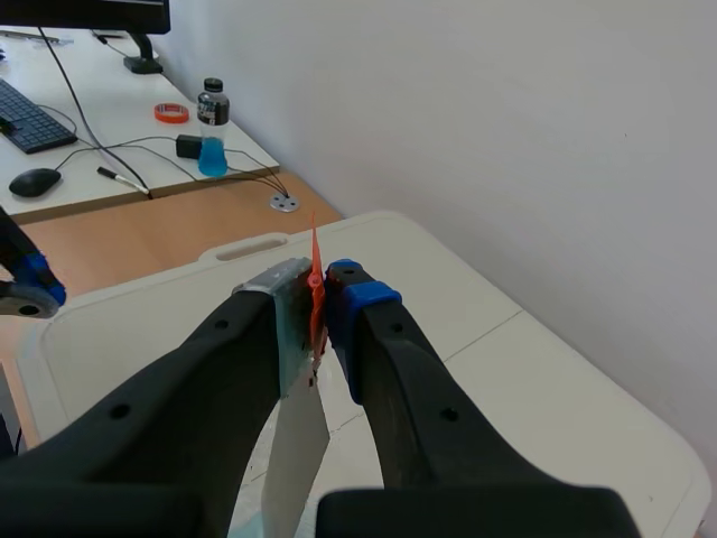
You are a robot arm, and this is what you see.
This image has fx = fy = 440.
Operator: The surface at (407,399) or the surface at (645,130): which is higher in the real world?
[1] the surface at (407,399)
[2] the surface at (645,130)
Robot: 1
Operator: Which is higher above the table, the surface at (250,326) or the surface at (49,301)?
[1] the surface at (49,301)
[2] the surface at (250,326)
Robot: 2
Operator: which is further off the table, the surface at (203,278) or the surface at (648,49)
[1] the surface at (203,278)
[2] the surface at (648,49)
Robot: 2
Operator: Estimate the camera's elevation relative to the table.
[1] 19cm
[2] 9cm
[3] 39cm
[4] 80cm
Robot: 3
